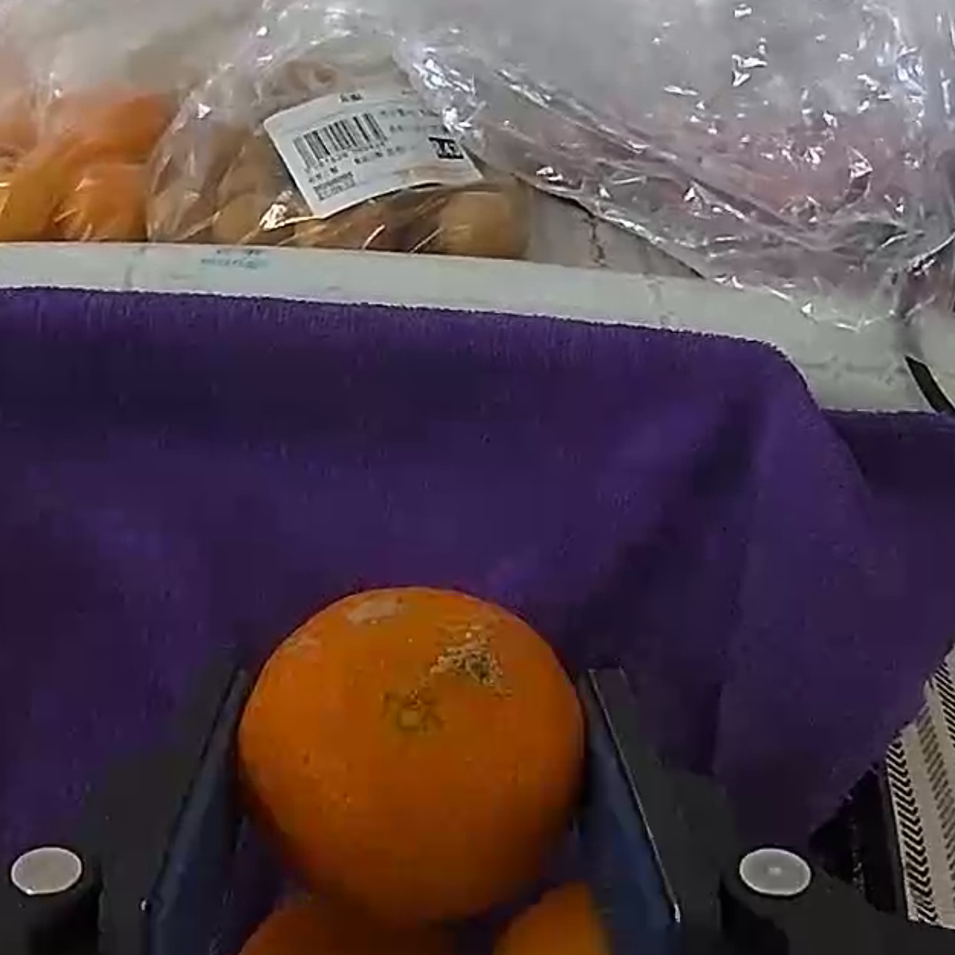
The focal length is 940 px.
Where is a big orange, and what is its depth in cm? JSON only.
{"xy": [408, 752], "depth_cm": 9.5}
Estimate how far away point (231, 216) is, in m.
0.24
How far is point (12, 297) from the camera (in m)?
0.20
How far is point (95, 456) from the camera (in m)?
0.20
